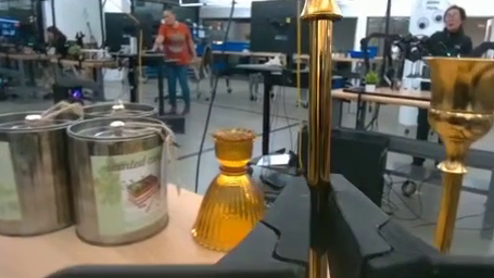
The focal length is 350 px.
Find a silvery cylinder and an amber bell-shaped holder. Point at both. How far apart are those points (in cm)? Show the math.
Silvery cylinder: pixel (23, 139), depth ~ 27.3 cm
Amber bell-shaped holder: pixel (232, 206), depth ~ 29.3 cm
Difference in the image plane ~ 17.1 cm
Depth difference = 29.3 - 27.3 = 2.0 cm
Straight-line distance = sqrt(difference in the image plane**2 + depth difference**2) = sqrt(17.1**2 + 2.0**2) = 17.2 cm
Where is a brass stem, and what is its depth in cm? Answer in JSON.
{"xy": [452, 178], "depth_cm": 14.7}
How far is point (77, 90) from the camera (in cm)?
475.0
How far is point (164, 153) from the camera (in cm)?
29.0
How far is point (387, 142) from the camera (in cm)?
231.5
